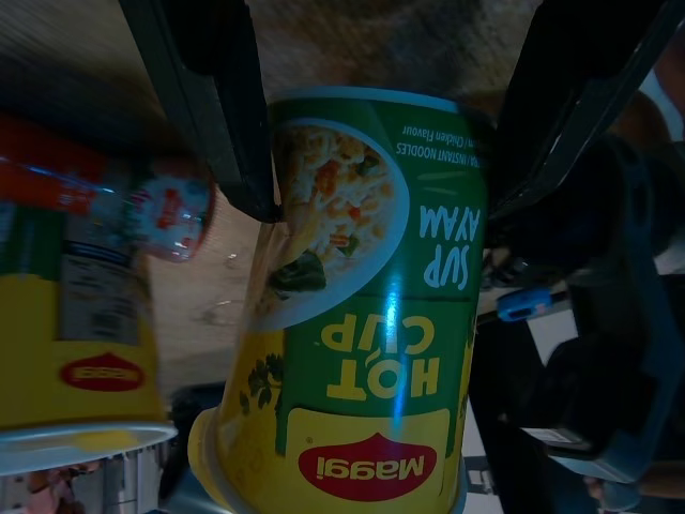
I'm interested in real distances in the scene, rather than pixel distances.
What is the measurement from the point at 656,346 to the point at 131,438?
0.595 ft

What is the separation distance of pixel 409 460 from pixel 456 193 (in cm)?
5.9

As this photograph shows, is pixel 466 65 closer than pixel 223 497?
No

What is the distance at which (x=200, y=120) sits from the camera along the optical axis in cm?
6.9

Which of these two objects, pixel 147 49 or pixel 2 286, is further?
pixel 2 286

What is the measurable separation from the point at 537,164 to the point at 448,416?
57mm

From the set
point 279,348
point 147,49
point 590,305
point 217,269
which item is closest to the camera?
point 147,49

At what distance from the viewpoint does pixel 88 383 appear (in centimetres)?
14.0

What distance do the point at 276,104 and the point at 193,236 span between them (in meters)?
0.086

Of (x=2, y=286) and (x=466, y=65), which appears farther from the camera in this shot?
(x=466, y=65)

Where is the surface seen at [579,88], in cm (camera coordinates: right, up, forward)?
(3.6, 2.7, 6.4)

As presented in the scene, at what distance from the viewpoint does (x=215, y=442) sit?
0.105 meters

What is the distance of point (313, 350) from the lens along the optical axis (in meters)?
0.089

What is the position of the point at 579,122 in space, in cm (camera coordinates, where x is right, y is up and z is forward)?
(3.8, 2.4, 6.9)

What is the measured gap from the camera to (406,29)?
0.149 metres

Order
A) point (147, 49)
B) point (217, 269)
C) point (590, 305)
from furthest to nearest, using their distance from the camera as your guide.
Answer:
point (217, 269) → point (590, 305) → point (147, 49)

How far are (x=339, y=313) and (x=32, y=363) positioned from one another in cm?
10.8

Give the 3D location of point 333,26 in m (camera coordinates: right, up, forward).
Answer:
(-0.004, 0.081, 0.141)

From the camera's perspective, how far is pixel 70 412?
133mm

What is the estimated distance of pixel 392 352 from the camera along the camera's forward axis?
0.293 ft

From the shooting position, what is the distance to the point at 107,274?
0.166 m

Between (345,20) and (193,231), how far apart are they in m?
0.096

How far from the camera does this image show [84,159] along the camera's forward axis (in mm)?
149
